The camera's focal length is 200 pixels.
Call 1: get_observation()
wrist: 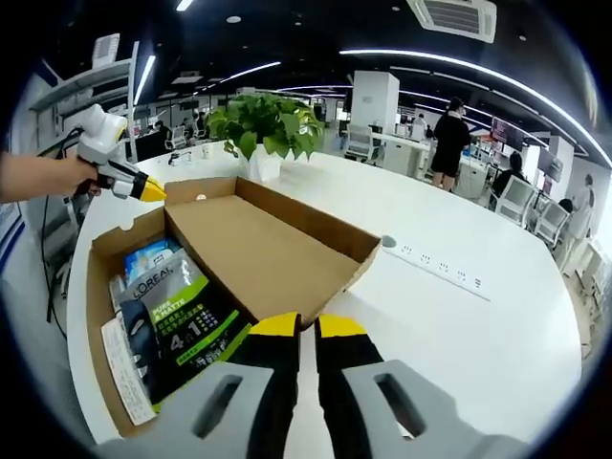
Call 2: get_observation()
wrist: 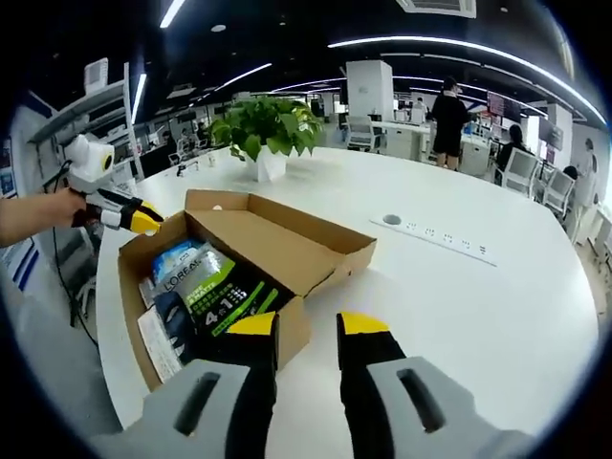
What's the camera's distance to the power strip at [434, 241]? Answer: 328 mm.
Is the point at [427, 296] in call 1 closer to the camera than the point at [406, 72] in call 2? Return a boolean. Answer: True
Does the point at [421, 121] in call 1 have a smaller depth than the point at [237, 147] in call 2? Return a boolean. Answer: False
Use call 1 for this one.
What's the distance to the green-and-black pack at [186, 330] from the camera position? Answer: 132 mm.
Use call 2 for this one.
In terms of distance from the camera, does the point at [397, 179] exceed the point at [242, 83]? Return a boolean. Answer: False
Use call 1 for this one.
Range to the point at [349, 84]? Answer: 4762 mm.
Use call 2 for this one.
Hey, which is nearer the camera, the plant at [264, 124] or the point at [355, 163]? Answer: The plant at [264, 124].
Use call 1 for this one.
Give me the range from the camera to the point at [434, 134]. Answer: 1951 mm.
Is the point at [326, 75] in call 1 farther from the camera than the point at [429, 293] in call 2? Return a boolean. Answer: True
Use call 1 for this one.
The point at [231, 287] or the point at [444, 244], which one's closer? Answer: The point at [231, 287].
